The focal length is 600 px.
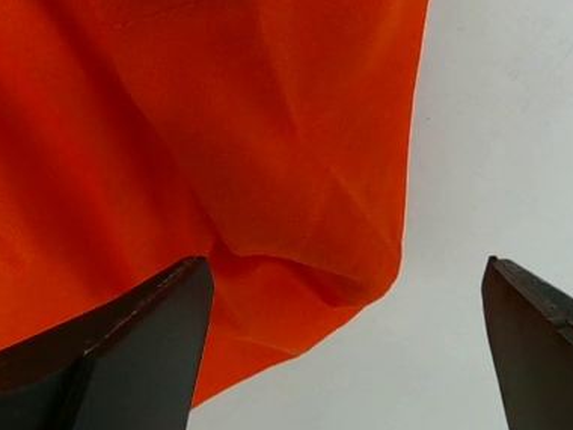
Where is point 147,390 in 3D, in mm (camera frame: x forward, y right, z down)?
(109, -24, 31)

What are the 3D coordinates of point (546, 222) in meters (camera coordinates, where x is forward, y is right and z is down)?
(0.290, 0.132, 0.004)

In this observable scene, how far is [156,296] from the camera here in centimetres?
11.8

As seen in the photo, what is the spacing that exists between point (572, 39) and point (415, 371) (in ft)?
0.61

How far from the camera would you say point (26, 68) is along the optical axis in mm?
159

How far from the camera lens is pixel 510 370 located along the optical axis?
4.78 inches

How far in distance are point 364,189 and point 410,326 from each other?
12.0 cm

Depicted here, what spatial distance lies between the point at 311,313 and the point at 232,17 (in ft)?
0.37

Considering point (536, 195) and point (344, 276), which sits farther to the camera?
point (536, 195)

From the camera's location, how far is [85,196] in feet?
0.58

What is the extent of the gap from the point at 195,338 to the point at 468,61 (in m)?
0.15

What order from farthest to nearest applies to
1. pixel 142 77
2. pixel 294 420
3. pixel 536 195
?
pixel 294 420 > pixel 536 195 > pixel 142 77

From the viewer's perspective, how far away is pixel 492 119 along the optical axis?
240 mm

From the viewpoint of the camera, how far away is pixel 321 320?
0.23 m

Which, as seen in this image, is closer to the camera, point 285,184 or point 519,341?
point 519,341

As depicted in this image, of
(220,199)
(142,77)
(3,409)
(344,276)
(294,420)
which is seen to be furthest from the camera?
(294,420)

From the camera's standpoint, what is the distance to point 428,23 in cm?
20.5

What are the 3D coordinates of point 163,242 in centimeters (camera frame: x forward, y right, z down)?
(19.3, -3.8, 0.8)

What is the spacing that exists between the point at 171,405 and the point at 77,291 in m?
0.08

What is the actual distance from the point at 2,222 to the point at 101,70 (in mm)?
49

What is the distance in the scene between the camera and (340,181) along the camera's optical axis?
194 millimetres

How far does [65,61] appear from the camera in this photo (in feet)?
0.53
